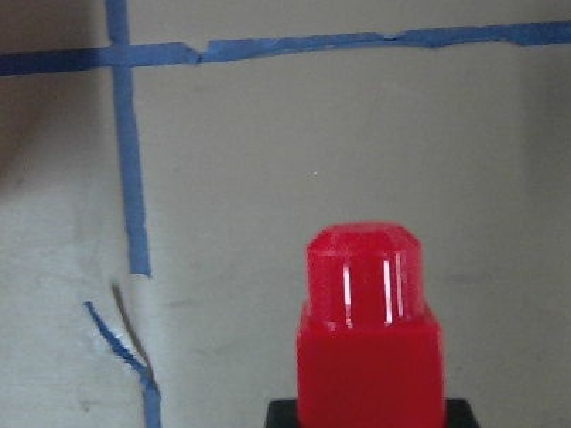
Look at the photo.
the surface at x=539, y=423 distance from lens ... 12.3 in
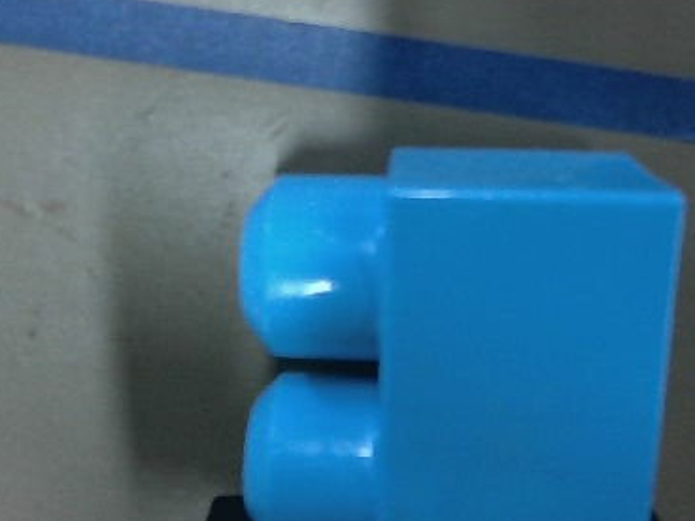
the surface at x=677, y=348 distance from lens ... 6.0 in
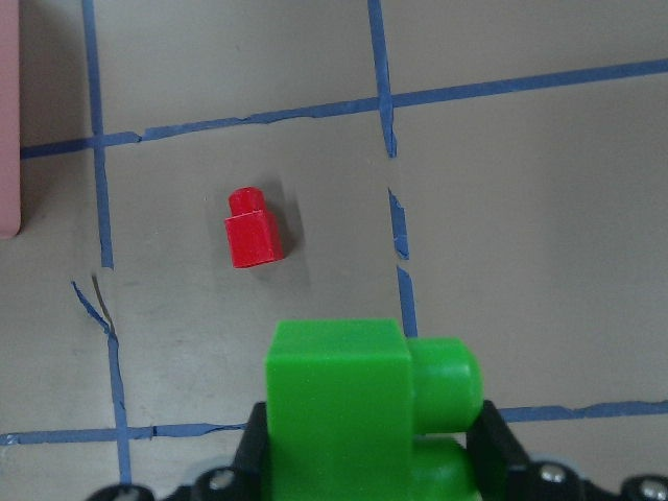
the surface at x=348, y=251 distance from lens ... 14.6 in
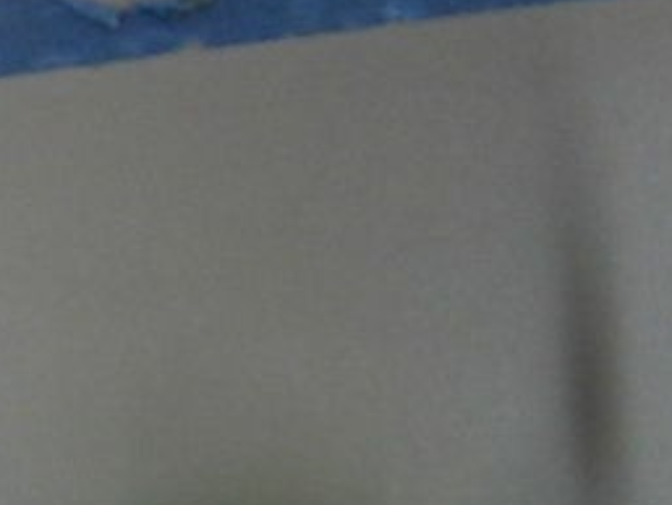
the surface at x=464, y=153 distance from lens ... 6.2 in
